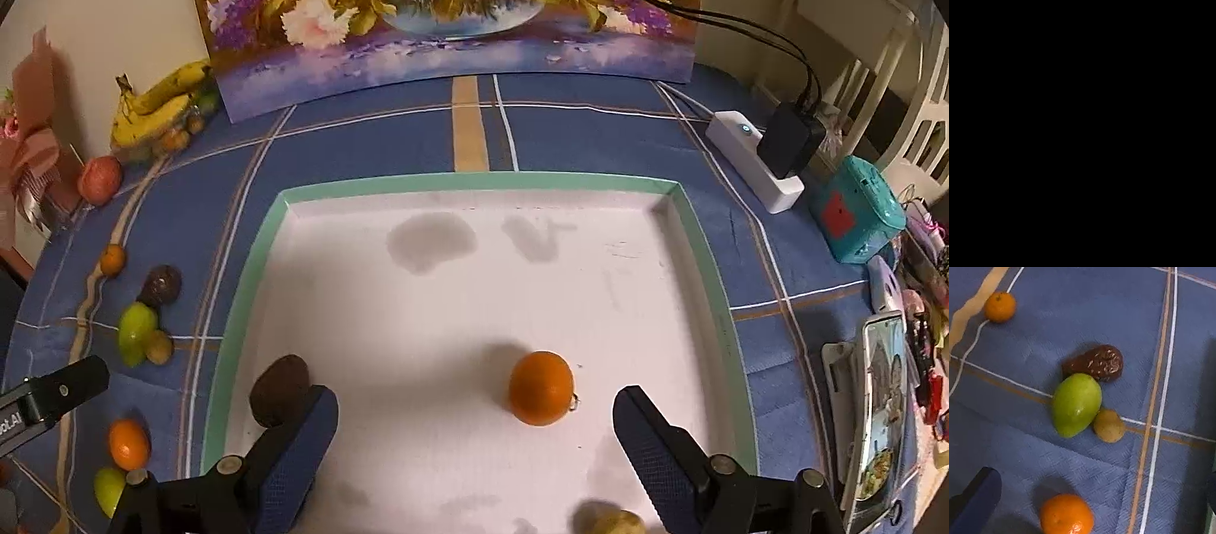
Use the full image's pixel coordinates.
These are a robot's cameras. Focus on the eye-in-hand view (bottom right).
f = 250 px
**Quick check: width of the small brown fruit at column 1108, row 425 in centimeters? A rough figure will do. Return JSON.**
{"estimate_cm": 3}

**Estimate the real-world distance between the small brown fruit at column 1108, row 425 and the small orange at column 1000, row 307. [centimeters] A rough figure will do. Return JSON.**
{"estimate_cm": 16}

